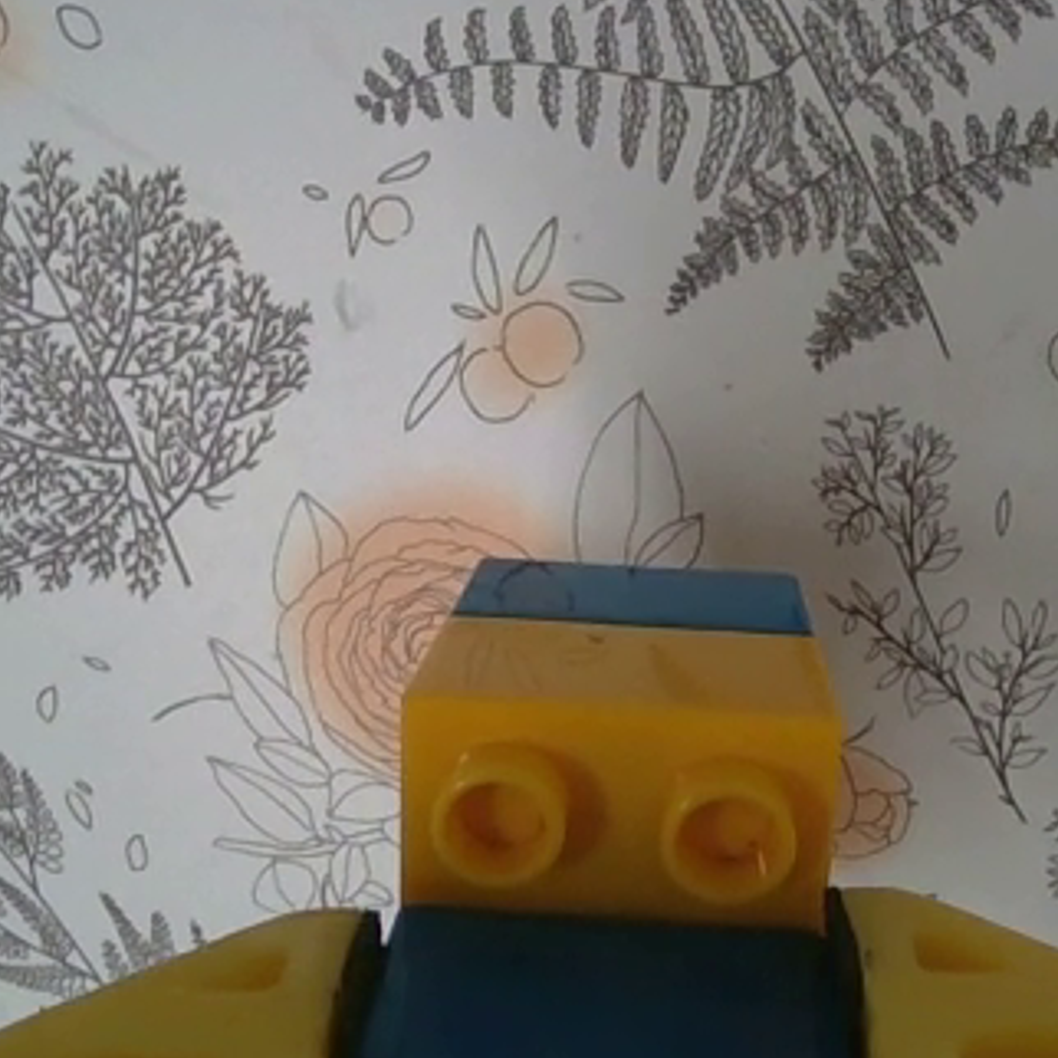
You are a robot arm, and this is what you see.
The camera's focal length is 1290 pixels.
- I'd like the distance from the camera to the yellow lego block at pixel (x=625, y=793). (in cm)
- 8.8cm
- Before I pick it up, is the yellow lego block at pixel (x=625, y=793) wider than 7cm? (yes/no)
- No
